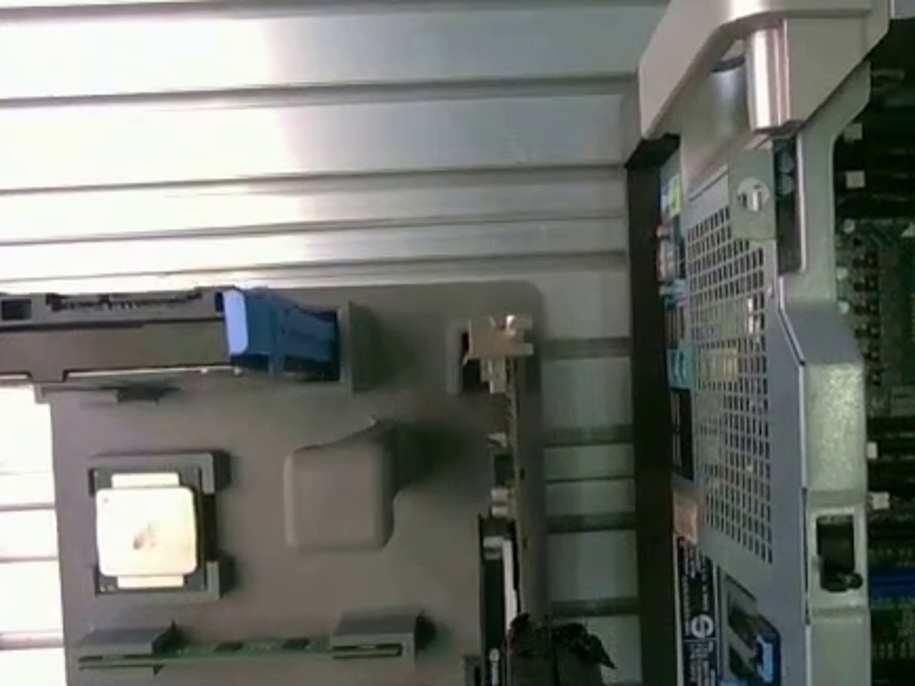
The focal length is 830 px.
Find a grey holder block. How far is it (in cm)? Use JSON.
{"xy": [341, 482], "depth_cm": 23.1}
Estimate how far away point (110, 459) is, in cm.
35.5
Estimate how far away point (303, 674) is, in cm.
37.1
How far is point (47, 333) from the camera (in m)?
0.217
